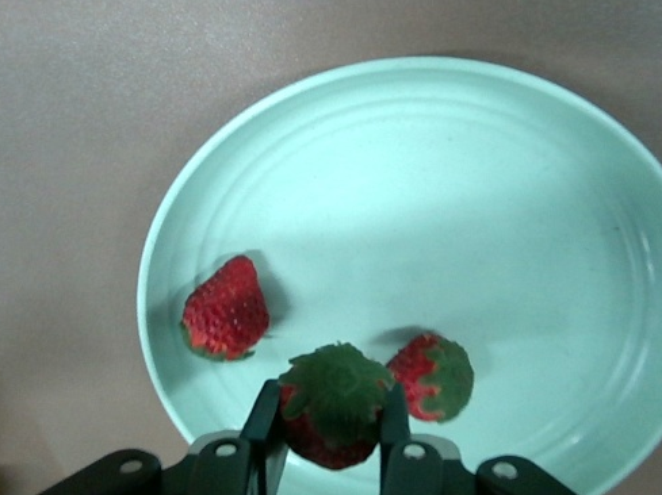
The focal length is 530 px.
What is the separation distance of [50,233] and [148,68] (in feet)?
0.265

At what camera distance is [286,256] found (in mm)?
202

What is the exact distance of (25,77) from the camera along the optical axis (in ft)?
0.628

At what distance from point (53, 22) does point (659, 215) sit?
0.696 ft

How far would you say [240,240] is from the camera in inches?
7.83

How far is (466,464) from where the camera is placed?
0.743ft

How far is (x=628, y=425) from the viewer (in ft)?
0.642

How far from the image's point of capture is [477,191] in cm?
18.2

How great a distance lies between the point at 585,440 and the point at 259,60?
19.2 cm

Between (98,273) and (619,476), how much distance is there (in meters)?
0.222

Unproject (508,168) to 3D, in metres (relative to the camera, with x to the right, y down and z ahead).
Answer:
(0.061, -0.027, 0.175)

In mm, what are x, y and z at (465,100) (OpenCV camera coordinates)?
(42, -46, 161)

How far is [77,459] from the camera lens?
0.265 metres

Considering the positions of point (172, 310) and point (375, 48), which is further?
point (172, 310)

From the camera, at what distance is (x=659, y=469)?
225 mm

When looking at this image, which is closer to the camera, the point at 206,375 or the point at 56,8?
the point at 56,8

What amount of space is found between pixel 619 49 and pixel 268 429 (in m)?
0.157

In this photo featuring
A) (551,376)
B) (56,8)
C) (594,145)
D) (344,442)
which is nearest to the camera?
(344,442)

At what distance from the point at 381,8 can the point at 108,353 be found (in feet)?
0.596

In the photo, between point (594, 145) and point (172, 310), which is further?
point (172, 310)

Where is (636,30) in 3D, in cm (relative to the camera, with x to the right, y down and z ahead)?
(9.8, -7.0, 15.9)

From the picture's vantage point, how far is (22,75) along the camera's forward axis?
191 mm

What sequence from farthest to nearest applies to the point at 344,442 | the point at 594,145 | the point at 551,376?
the point at 551,376
the point at 594,145
the point at 344,442
